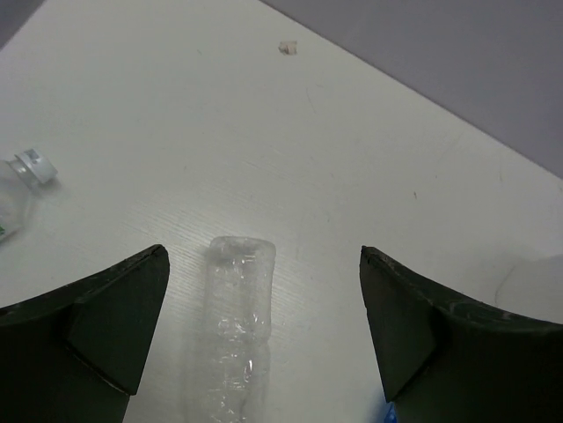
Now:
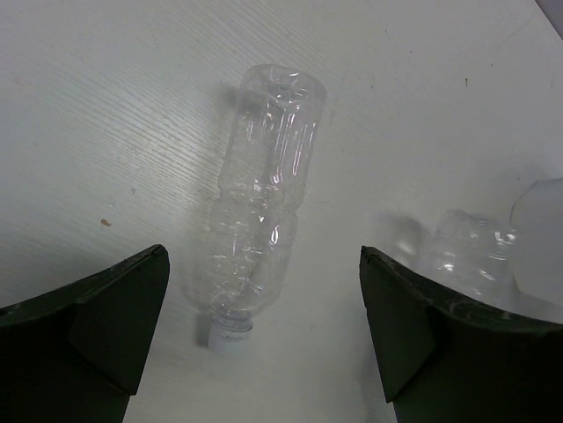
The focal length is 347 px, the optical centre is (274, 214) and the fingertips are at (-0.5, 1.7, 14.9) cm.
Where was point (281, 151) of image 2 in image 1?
[245, 297]
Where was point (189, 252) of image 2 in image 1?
[185, 390]
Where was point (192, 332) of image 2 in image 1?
out of view
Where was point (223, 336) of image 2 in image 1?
out of view
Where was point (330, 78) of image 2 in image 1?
[290, 222]
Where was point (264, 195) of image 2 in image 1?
[237, 334]
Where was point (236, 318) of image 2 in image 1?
out of view
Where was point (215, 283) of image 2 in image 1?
[213, 416]
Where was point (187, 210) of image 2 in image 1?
[181, 352]
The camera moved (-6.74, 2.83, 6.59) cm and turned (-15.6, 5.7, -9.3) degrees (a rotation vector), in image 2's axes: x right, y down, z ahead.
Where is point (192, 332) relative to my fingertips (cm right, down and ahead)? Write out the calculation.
In image 1: out of view, so can't triangulate
Depth by eye ≈ 27.5 cm
Right of the camera = (x - centre x) · depth / focal length = (192 - 274) · 27.5 / 347 = -6.5 cm
Down from the camera = (y - centre y) · depth / focal length = (332 - 214) · 27.5 / 347 = 9.4 cm
From the fingertips = (right, down, depth) - fingertips = (-6.5, 9.4, 27.5) - (-0.5, 1.7, 14.9) = (-6.0, 7.7, 12.6) cm
Is that point where the fingertips would close? no
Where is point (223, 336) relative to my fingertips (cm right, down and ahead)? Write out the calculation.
In image 1: out of view, so can't triangulate
Depth by eye ≈ 25.5 cm
Right of the camera = (x - centre x) · depth / focal length = (223 - 274) · 25.5 / 347 = -3.7 cm
Down from the camera = (y - centre y) · depth / focal length = (336 - 214) · 25.5 / 347 = 9.0 cm
From the fingertips = (right, down, depth) - fingertips = (-3.7, 9.0, 25.5) - (-0.5, 1.7, 14.9) = (-3.2, 7.3, 10.6) cm
Is that point where the fingertips would close? no
